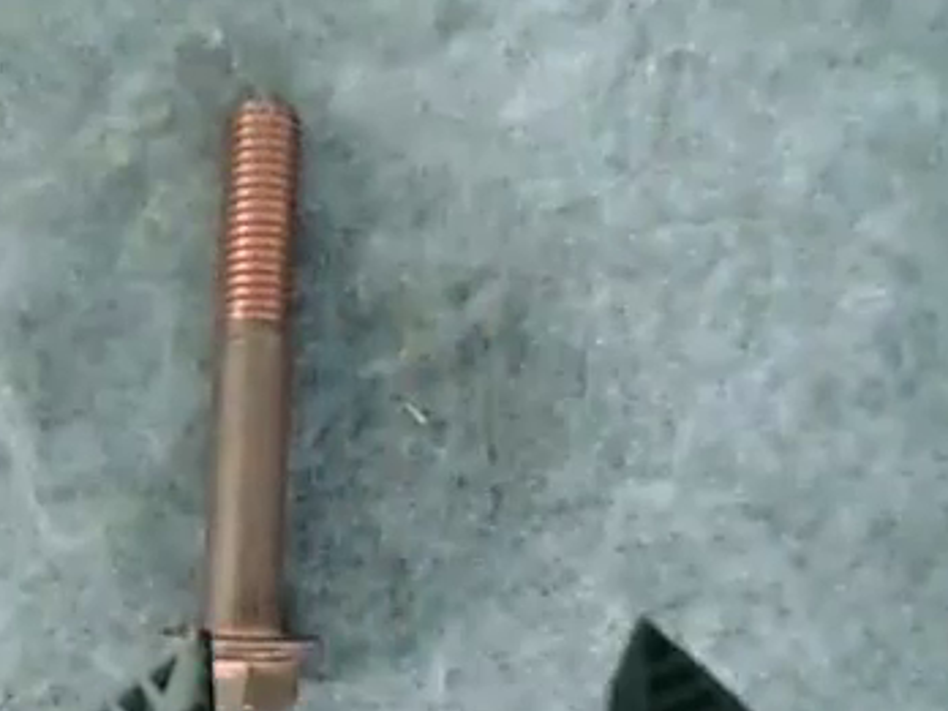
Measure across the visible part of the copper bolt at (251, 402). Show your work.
Physical size: about 6.9 cm
Edges: (249, 99), (255, 709)
Size in pixels = sqrt((255 - 249)^2 + (709 - 99)^2) = 610 px
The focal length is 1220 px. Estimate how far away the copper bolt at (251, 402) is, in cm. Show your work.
Distance = focal length * physical size / size in pixels = 1220 * 6.9 / 610 = 13.8 cm
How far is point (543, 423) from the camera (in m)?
0.149
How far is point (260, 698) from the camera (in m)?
0.140
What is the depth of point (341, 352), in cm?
14.8
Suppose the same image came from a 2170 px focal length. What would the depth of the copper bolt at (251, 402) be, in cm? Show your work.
Distance = focal length * physical size / size in pixels = 2170 * 6.9 / 610 = 24.5 cm
